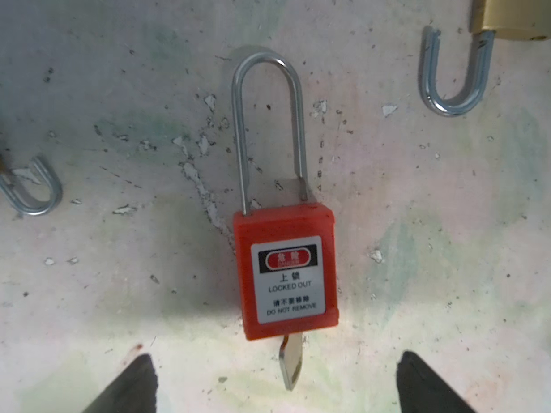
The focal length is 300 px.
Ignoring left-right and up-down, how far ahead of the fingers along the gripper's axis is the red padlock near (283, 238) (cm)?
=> 3.2
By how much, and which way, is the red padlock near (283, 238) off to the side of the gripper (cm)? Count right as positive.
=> 0.5
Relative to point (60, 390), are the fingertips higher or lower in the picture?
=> higher
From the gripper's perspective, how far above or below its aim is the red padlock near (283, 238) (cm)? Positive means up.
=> 2.3
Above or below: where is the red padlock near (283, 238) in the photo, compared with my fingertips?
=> above
